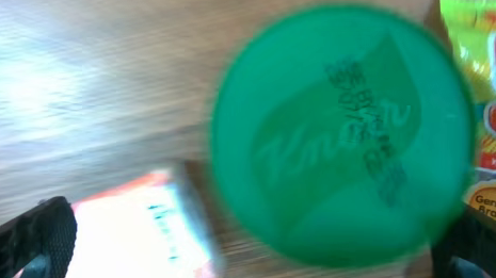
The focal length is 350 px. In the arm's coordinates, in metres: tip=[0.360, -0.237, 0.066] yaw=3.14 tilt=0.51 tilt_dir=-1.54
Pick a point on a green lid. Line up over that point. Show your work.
Green lid: pixel (344, 128)
Going straight down, the gripper lands at: (250, 215)
Gap right in the picture ≈ 0.022 m
Gap up in the picture ≈ 0.025 m
Picture right, in the arm's axes = (cos(yaw), sin(yaw)) = (cos(3.14), sin(3.14)) = (-1.000, 0.002)
Picture up, in the arm's axes = (-sin(yaw), cos(yaw)) = (-0.002, -1.000)
Move = gap right × picture right + gap up × picture up = 0.022 × (-1.000, 0.002) + 0.025 × (-0.002, -1.000) = (-0.022, -0.025) m
New position = tip + move = (0.360, -0.237) + (-0.022, -0.025) = (0.338, -0.262) m
Length of the move = √((-0.022)² + (-0.025)²) = 0.033 m
Lined up before the move (within 0.02 m)? 0.033 ≥ 0.02, so no
